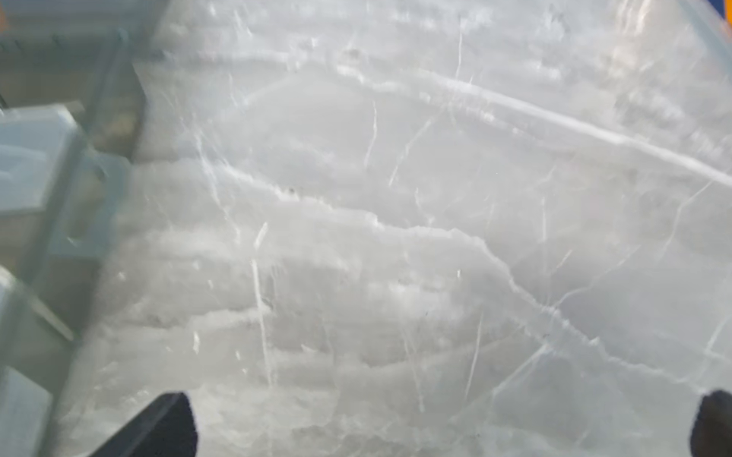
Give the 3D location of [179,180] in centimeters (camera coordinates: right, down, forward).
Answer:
(-8.9, -2.5, 26.8)

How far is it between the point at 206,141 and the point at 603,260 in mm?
205

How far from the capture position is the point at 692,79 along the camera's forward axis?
279 millimetres

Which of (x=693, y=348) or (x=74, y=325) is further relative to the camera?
(x=74, y=325)

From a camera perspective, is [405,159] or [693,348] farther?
[405,159]

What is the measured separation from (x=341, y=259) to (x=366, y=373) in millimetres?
48

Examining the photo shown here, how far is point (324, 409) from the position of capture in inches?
8.13

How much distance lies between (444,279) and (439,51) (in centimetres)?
14.6

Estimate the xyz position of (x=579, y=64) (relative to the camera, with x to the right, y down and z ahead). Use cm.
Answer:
(13.3, -9.5, 29.1)

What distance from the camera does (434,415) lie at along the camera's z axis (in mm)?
201

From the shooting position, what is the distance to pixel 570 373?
203 millimetres

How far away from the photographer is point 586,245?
22.9 centimetres

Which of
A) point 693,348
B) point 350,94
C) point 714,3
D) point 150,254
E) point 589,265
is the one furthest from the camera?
point 714,3

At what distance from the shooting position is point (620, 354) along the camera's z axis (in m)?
0.20

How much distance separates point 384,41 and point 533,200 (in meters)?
0.14

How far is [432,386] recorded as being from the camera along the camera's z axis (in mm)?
206

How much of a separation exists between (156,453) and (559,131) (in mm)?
232

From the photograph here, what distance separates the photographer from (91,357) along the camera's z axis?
0.738 ft

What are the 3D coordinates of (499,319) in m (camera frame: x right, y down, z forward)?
(0.056, 0.034, 0.217)

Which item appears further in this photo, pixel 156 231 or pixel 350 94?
pixel 350 94

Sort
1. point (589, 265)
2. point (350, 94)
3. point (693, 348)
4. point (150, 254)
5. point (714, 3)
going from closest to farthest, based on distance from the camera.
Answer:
point (693, 348)
point (589, 265)
point (150, 254)
point (350, 94)
point (714, 3)

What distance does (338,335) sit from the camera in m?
0.22
